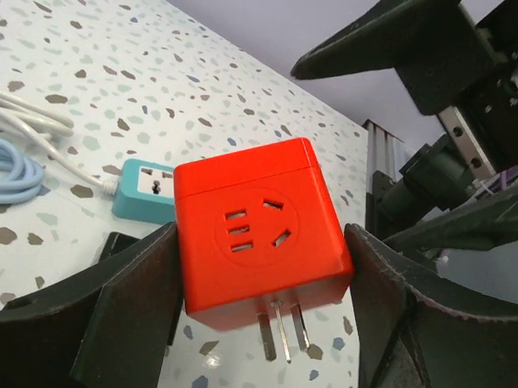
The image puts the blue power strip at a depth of 31.7 centimeters.
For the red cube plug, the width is 5.7 centimeters.
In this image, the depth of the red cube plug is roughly 12.3 centimeters.
